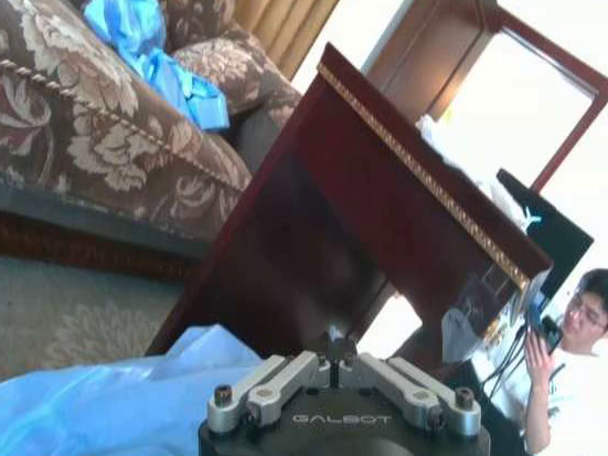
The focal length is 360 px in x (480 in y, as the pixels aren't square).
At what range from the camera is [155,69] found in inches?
42.19

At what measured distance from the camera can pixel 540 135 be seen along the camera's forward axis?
2.636 metres

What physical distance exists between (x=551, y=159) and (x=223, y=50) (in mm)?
2443

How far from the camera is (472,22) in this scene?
2.849m

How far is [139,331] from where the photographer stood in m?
1.104

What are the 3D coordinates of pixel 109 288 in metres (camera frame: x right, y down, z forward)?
(-0.602, 0.141, 1.127)

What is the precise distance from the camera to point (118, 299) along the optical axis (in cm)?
112.3

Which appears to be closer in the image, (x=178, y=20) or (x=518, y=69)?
(x=178, y=20)

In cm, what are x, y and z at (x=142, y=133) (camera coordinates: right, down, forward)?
(-37.8, -16.8, 85.2)

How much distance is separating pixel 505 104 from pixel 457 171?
2.704 m

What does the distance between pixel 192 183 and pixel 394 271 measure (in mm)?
637

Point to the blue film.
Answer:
[87,416]

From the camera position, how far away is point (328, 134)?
68.5 centimetres

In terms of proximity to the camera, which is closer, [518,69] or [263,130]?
[263,130]

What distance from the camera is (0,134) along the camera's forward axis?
64.8 cm

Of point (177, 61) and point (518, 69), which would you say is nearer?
point (177, 61)

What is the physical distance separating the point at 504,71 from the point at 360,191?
281.1 centimetres

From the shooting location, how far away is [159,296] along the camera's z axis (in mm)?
1280
